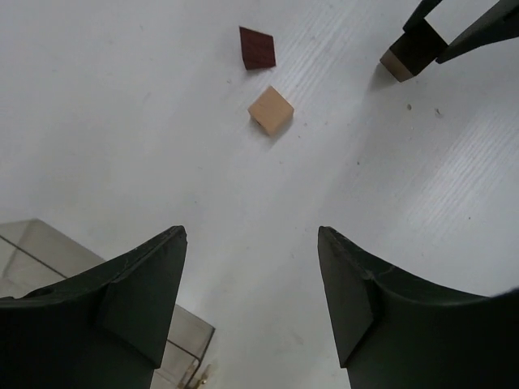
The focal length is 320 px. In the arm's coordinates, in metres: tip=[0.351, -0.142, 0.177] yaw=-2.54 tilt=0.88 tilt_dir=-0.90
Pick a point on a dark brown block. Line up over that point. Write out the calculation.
Dark brown block: at (420, 44)
Where the gripper would land: (270, 213)
Error right in the picture ~ 0.116 m
Error up in the picture ~ 0.127 m
Picture right, in the arm's axes = (cos(yaw), sin(yaw)) = (cos(-2.54), sin(-2.54)) = (-0.824, -0.566)
Picture up, in the arm's axes = (-sin(yaw), cos(yaw)) = (0.566, -0.824)
Move = error right * picture right + error up * picture up = 0.116 * (-0.824, -0.566) + 0.127 * (0.566, -0.824) = (-0.024, -0.170) m
Goal = tip + move = (0.351, -0.142) + (-0.024, -0.170) = (0.327, -0.312) m
Distance to move = sqrt((-0.024)**2 + (-0.170)**2) = 0.172 m
Lined up to begin with (within 0.02 m)? 0.172 >= 0.02, so no
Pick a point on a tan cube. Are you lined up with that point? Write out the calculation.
Tan cube: at (271, 109)
Where the gripper would land: (270, 213)
Error right in the picture ~ 0.004 m
Error up in the picture ~ 0.092 m
Picture right, in the arm's axes = (cos(yaw), sin(yaw)) = (cos(-2.54), sin(-2.54)) = (-0.824, -0.566)
Picture up, in the arm's axes = (-sin(yaw), cos(yaw)) = (0.566, -0.824)
Move = error right * picture right + error up * picture up = 0.004 * (-0.824, -0.566) + 0.092 * (0.566, -0.824) = (0.049, -0.078) m
Goal = tip + move = (0.351, -0.142) + (0.049, -0.078) = (0.400, -0.220) m
Distance to move = sqrt(0.049**2 + (-0.078)**2) = 0.092 m
Lined up (within 0.02 m)? 0.092 >= 0.02, so no
